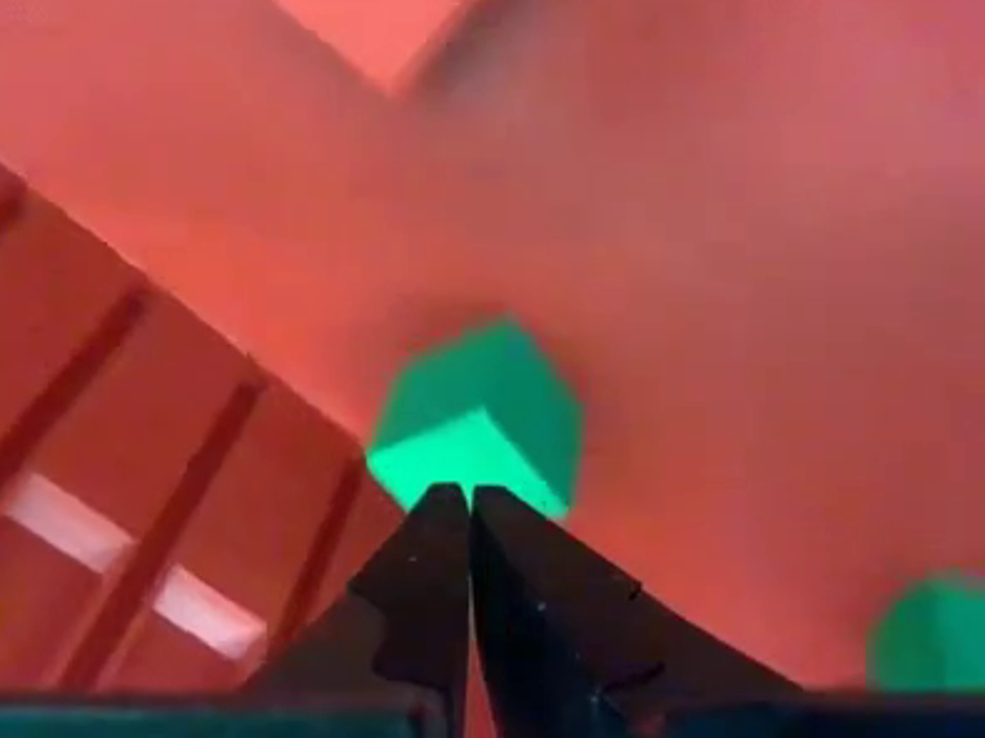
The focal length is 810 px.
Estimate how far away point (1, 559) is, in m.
0.141
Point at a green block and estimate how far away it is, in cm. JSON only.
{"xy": [477, 425], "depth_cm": 15.0}
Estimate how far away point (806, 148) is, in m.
0.131
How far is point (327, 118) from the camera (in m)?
0.153
